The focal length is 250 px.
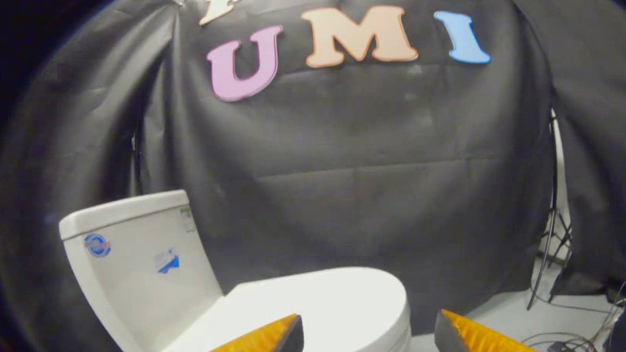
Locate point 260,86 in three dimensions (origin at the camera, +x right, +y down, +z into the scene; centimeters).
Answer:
(-19.3, -35.5, 81.0)

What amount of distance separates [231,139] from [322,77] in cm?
37.1

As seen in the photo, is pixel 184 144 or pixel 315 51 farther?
pixel 184 144

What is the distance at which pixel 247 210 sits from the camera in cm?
82.6

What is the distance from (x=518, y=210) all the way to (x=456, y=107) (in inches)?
18.09

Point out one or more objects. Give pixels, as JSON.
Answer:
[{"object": "toilet lid", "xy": [327, 312]}]

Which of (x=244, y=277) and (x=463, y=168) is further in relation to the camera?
(x=244, y=277)

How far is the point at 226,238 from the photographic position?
84.9 centimetres

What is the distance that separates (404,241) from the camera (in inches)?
27.82

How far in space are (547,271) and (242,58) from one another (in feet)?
5.497

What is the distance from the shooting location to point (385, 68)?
719 mm

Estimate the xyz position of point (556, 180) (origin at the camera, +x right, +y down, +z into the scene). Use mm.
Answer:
(888, -38, 619)

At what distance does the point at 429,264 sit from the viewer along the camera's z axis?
69.3 centimetres

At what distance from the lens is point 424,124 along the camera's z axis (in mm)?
699

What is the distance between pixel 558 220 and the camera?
0.656 metres

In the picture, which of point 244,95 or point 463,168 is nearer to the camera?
point 463,168

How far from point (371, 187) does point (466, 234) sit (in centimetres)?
35.4

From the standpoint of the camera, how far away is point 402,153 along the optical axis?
0.712m
